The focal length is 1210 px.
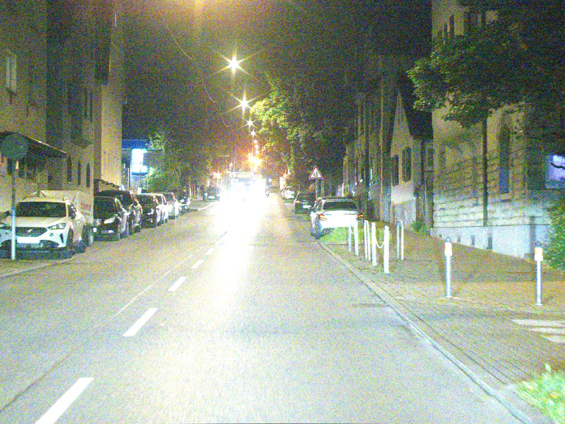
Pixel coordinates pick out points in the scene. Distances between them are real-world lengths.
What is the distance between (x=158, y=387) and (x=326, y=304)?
7.79 meters

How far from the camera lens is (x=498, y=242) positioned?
32400mm

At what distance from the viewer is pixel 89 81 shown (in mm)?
55225

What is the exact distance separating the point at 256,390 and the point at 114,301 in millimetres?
8122

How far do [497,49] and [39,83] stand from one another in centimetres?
2644

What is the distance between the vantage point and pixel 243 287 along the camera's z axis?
20094 mm

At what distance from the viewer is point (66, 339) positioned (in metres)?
13.1

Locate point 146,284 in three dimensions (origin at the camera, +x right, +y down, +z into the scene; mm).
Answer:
(-2317, 1220, 20602)

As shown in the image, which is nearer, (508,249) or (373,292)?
(373,292)

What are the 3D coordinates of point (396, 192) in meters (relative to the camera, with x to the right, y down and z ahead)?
(5.72, -0.95, 60.72)

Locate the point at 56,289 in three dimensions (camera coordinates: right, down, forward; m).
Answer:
(-3.63, 1.24, 19.44)

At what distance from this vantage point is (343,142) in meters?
63.2

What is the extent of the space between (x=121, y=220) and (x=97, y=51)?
60.8 ft

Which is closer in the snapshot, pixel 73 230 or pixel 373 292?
pixel 373 292

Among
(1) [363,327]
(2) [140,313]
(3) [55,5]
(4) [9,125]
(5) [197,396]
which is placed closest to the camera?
(5) [197,396]

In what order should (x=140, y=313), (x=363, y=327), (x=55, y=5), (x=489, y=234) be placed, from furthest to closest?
1. (x=55, y=5)
2. (x=489, y=234)
3. (x=140, y=313)
4. (x=363, y=327)

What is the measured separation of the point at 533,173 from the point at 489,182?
586 cm

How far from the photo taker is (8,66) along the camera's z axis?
4035 cm

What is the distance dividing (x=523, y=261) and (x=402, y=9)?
36.6 meters

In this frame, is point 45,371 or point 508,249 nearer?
point 45,371

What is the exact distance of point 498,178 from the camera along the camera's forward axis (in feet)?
107

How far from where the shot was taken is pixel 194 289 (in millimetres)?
19850

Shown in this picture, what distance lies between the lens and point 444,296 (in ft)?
60.7
